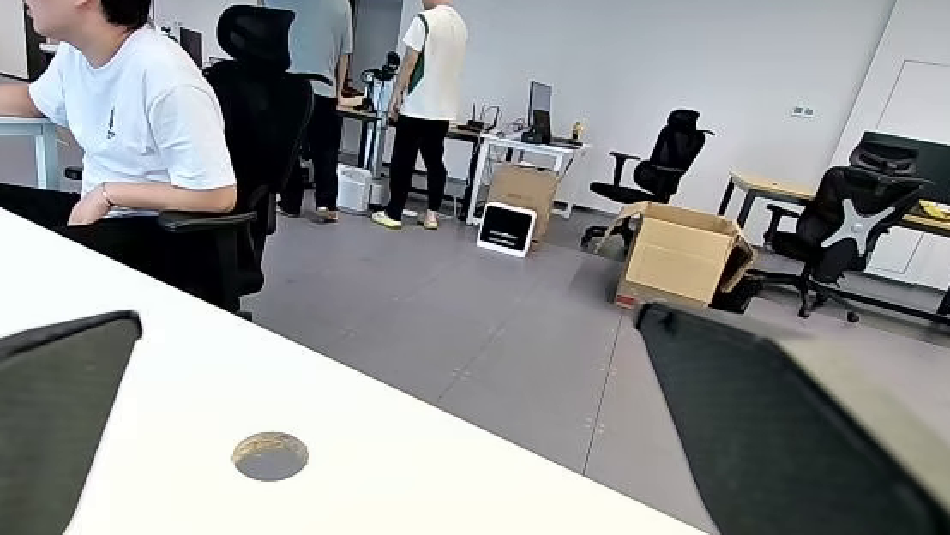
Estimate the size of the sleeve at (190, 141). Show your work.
Real size ≈ 20.0 cm
Opposite edges: (178, 86), (201, 188)
Apparent size = √((201 − 178)² + (188 − 86)²) = 105 px
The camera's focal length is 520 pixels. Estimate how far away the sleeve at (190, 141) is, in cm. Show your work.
Distance = focal length × real size / apparent size = 520 × 20.0 / 105 = 99.0 cm
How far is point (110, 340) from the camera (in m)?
0.088
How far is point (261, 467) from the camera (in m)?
0.349
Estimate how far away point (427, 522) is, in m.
0.321
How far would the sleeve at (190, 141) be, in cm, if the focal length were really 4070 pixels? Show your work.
Distance = focal length × real size / apparent size = 4070 × 20.0 / 105 = 775.2 cm
